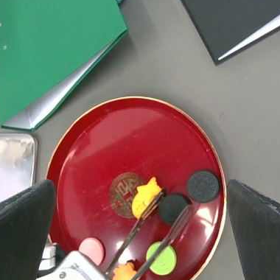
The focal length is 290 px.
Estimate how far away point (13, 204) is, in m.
0.105
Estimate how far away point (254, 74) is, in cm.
40.4
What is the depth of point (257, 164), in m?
0.385
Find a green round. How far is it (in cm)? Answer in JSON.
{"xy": [162, 258], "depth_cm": 40.5}
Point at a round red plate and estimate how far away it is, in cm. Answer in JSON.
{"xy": [96, 152], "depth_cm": 48.4}
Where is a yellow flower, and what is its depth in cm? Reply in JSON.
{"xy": [146, 196], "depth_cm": 42.2}
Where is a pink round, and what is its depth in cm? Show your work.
Position in the image: (91, 250)
Edges: (82, 240), (103, 257)
Apparent span = sqrt((103 - 82)^2 + (257 - 240)^2) = 27 px
Physical span ≈ 4.4 cm
Depth = focal length * physical span / apparent span = 290 * 4.4 / 27 = 47.3 cm
